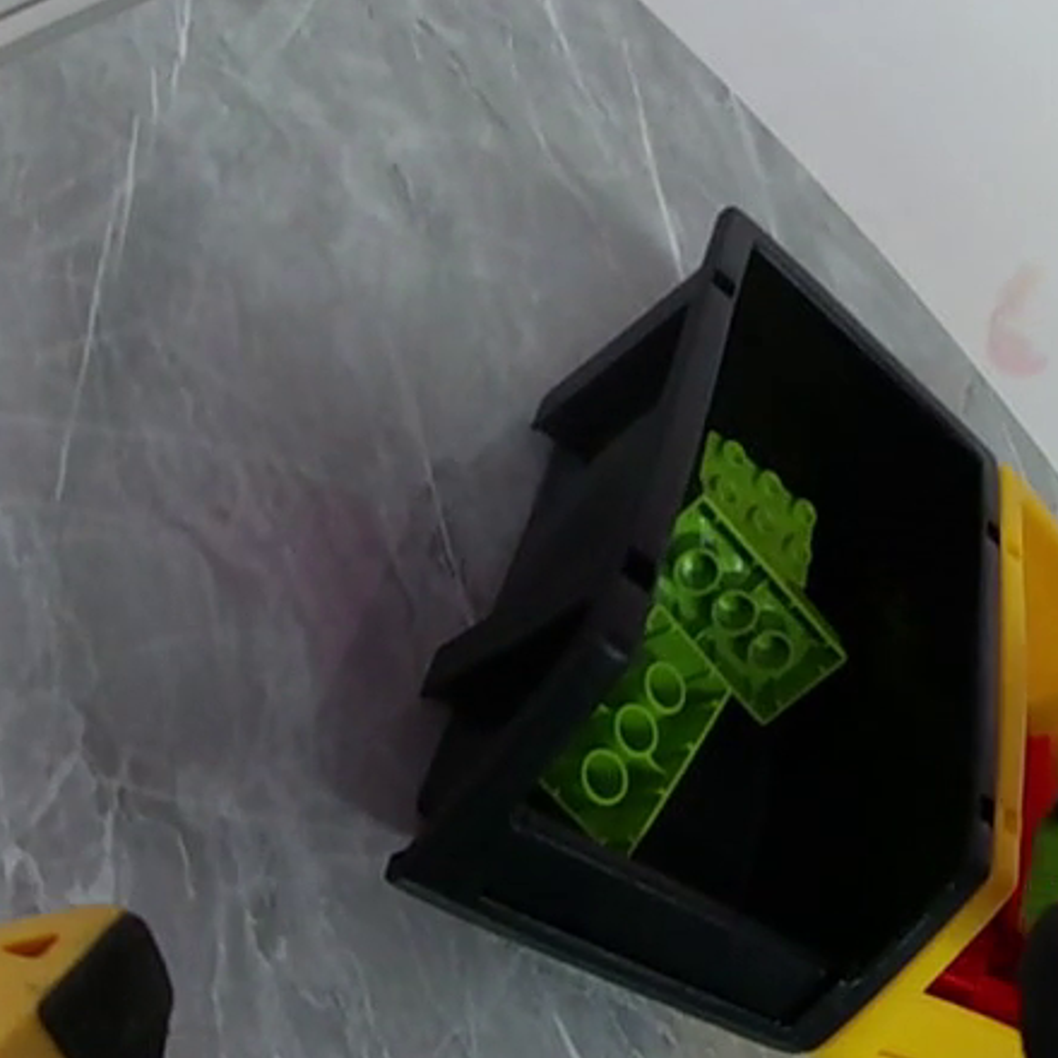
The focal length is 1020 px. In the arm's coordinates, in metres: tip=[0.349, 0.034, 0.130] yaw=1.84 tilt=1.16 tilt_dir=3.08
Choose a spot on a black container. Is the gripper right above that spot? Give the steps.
Black container: pixel (818, 845)
Going straight down, the gripper lands at: (235, 984)
Error right in the picture ≈ 0.142 m
Error up in the picture ≈ 0.045 m
Picture right, in the arm's axes = (cos(yaw), sin(yaw)) = (cos(1.84), sin(1.84)) = (-0.266, 0.964)
Picture up, in the arm's axes = (-sin(yaw), cos(yaw)) = (-0.964, -0.266)
Move = error right × picture right + error up × picture up = 0.142 × (-0.266, 0.964) + 0.045 × (-0.964, -0.266) = (-0.081, 0.125) m
Goal = tip + move = (0.349, 0.034) + (-0.081, 0.125) = (0.268, 0.159) m
Length of the move = √((-0.081)² + 0.125²) = 0.149 m
Lined up (within 0.02 m)? 0.149 ≥ 0.02, so no
